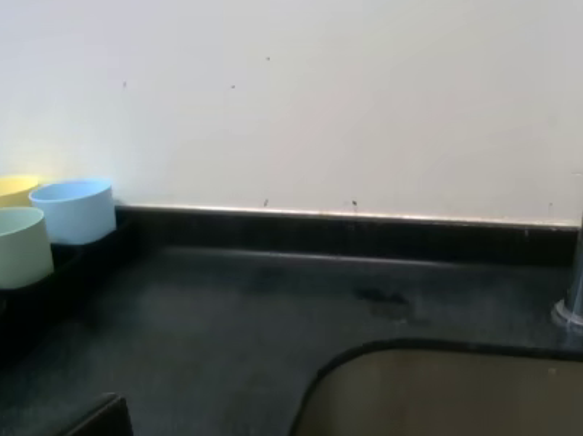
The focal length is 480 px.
**Tell me whether the mint cup seen at x=0, y=236 is left or right of the end effector.**
left

**Estimate the distance between the camera and the mint cup seen at x=0, y=236. Report lengths in centimetres. Digits only.**
37.3

